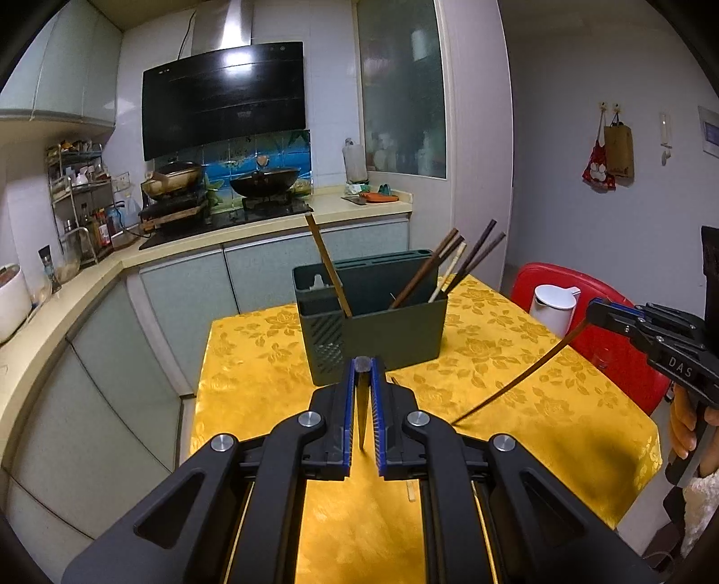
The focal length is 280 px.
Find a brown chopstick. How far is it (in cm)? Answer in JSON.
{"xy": [435, 256], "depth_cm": 32.8}
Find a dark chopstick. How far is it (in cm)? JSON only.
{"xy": [455, 282], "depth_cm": 37.6}
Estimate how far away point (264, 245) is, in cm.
96.4
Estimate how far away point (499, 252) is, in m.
1.03
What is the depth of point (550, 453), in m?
0.25
